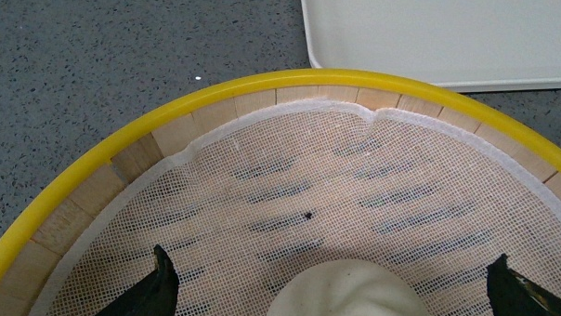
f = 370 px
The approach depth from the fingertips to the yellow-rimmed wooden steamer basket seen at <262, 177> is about 2.5 inches.
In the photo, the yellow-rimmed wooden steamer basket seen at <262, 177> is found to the left of the gripper.
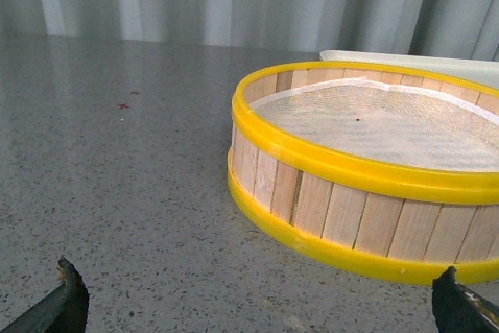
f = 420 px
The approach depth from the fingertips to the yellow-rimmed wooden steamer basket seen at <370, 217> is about 3.9 inches.
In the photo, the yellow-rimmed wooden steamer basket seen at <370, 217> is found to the right of the gripper.
